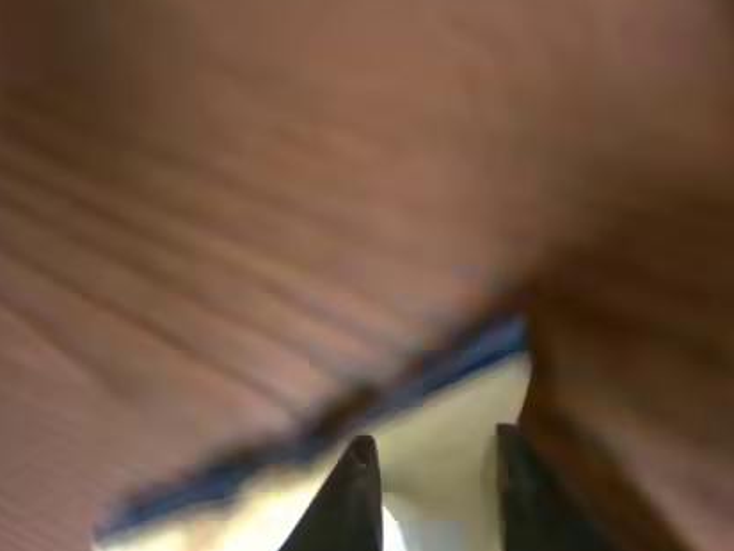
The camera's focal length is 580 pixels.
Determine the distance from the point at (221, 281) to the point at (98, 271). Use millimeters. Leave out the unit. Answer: 42
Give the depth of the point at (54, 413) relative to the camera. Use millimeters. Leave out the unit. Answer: 184
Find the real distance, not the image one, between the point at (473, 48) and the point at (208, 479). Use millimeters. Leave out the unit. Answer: 138
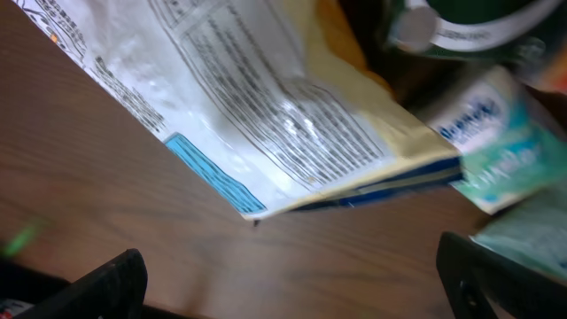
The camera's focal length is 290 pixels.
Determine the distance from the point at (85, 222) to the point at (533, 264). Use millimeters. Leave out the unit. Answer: 357
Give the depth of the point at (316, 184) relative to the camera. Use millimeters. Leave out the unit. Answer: 125
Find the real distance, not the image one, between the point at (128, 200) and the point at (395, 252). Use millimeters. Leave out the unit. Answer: 224
